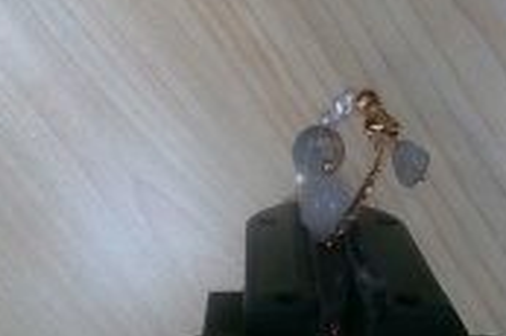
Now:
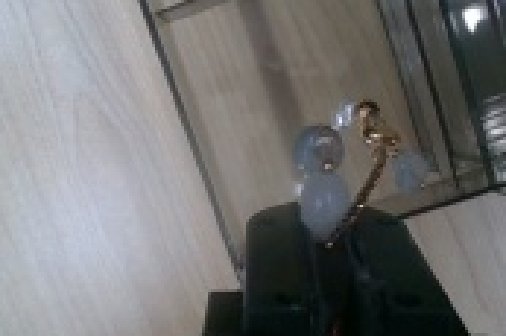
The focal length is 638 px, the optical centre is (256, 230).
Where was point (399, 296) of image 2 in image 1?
on the gripper
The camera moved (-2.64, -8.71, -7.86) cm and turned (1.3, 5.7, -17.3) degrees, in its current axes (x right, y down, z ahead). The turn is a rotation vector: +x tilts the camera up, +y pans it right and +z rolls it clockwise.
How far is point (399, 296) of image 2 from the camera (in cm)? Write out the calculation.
In image 1: it moves with the camera, so can't triangulate
Estimated depth ~ 8.3 cm
